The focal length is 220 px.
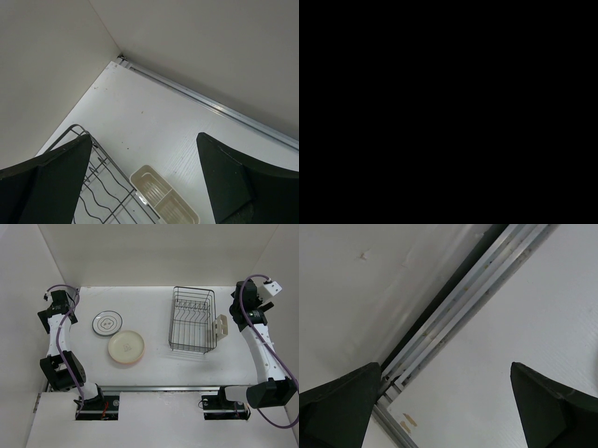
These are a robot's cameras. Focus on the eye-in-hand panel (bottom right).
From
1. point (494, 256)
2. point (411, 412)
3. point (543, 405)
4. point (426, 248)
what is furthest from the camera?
point (411, 412)

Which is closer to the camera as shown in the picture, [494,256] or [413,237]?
[494,256]

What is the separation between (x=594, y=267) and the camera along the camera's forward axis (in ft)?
0.866

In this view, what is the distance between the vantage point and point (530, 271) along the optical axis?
291 mm

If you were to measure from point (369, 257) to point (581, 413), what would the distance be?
38.5cm

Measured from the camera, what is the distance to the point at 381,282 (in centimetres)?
38.2

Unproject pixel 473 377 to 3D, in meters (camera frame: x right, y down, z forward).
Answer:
(0.038, 0.063, 0.333)

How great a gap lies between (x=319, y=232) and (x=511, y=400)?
0.415m

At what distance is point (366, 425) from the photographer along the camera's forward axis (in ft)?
0.419

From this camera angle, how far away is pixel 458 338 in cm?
33.5

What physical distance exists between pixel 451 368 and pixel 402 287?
15.9cm

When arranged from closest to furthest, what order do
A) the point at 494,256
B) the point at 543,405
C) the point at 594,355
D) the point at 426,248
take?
1. the point at 543,405
2. the point at 594,355
3. the point at 494,256
4. the point at 426,248

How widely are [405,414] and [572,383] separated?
0.270 metres

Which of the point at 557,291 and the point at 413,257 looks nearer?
the point at 557,291

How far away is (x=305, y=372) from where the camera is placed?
41.9 cm

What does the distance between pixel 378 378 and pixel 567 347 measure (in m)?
0.243

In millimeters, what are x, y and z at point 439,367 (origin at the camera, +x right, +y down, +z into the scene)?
(-15, 50, 352)

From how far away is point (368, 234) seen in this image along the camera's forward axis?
36.5 cm

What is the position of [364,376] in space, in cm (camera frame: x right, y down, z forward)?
(-4.8, 2.3, 12.5)

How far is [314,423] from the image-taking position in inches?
3.16

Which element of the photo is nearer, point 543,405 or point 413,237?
point 543,405

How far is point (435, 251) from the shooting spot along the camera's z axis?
0.349 meters

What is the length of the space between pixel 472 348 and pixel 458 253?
0.491 feet
